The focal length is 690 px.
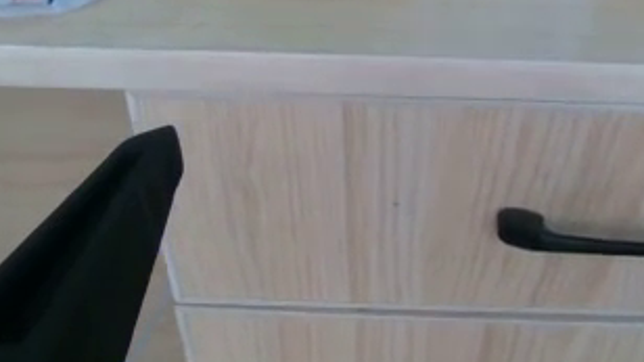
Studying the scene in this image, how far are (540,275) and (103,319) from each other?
0.250 m

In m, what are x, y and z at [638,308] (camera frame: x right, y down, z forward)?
(0.157, 0.064, 0.320)

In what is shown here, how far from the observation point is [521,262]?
1.002 feet

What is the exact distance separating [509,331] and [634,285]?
0.221 feet

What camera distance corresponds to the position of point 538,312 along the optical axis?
32.8cm

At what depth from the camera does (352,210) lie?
29.6 centimetres

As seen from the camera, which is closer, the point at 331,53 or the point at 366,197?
the point at 331,53

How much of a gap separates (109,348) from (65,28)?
0.203m

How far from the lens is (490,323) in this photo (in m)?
0.337

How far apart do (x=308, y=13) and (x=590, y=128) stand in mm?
123

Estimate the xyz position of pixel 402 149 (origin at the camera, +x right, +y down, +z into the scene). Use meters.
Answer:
(0.033, -0.012, 0.271)

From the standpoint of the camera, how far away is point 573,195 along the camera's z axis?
276 millimetres

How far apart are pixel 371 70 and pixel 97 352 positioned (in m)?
0.172

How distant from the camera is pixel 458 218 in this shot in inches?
11.51

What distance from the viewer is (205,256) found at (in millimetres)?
328

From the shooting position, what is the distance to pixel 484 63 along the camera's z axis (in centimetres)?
24.2

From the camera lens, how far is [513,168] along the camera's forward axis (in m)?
0.271

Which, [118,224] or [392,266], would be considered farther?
[392,266]

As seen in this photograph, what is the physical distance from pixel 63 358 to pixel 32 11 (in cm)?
23.3

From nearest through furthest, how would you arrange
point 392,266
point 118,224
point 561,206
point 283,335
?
1. point 118,224
2. point 561,206
3. point 392,266
4. point 283,335

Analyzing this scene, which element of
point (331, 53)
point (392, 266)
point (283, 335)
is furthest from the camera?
point (283, 335)

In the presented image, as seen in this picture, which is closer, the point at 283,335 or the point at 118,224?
the point at 118,224

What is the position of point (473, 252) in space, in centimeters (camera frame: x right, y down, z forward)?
(7.0, 3.3, 30.5)
